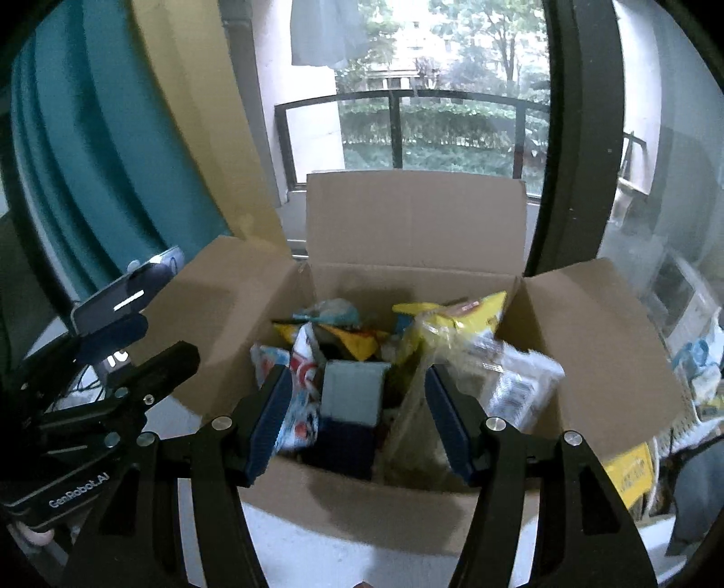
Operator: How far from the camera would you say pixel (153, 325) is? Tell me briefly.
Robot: Maybe 0.186 metres.
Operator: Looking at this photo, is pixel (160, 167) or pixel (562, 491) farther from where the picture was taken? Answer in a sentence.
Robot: Pixel (160, 167) is deeper.
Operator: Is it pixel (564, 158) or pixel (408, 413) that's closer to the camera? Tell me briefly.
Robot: Pixel (408, 413).
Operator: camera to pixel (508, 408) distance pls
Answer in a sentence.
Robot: That's 0.150 metres.
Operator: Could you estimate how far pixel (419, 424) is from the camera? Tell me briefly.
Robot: About 0.177 metres from the camera.
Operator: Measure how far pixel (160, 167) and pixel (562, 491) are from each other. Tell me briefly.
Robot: Looks like 0.399 metres.
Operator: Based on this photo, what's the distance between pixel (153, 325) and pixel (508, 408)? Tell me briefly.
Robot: Straight line: 0.274 metres.
